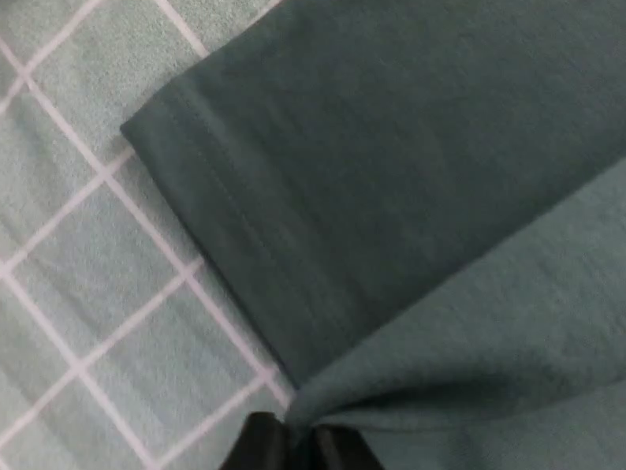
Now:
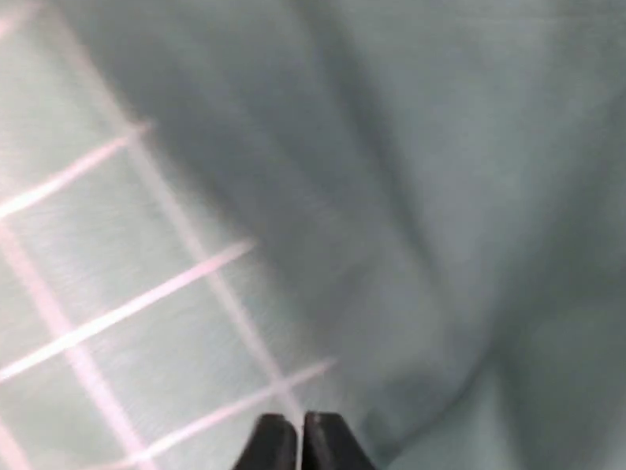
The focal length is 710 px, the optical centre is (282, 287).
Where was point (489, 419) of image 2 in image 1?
out of view
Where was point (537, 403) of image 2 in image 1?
out of view
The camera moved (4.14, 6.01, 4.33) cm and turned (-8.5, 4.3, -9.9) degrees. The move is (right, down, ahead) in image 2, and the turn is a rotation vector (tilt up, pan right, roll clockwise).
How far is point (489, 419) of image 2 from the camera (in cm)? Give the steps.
In image 1: out of view, so can't triangulate
Depth by eye ≈ 18.2 cm
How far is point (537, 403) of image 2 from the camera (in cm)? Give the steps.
In image 1: out of view, so can't triangulate
Depth by eye ≈ 17.8 cm
